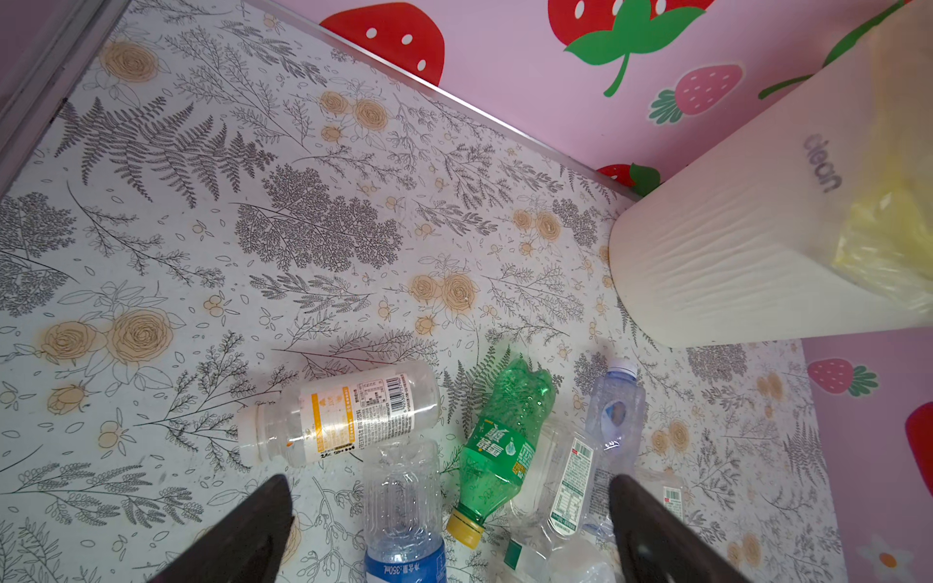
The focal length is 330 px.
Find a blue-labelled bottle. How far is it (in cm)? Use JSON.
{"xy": [404, 504], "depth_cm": 24.6}
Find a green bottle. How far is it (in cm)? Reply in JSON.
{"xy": [502, 443], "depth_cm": 28.8}
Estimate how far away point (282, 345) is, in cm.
29.3
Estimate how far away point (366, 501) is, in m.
0.26
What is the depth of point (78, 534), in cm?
21.9
